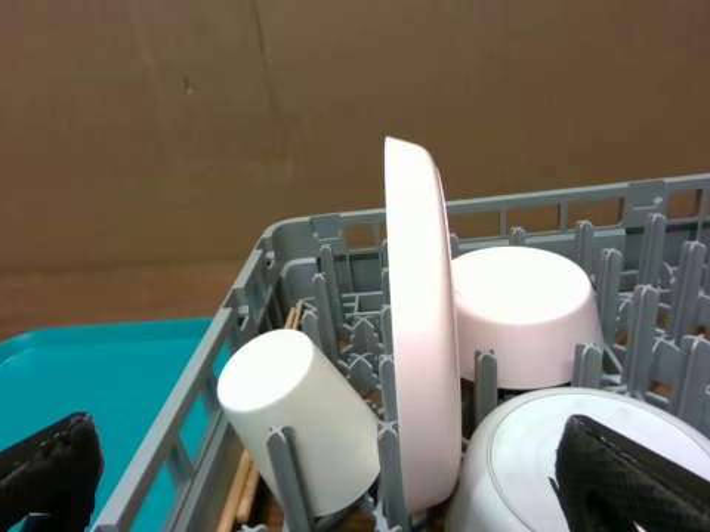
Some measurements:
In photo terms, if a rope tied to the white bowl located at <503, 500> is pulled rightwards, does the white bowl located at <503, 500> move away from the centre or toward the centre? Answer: away from the centre
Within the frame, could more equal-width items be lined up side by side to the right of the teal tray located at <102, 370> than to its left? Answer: yes
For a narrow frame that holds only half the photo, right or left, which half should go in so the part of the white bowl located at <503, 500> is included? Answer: right
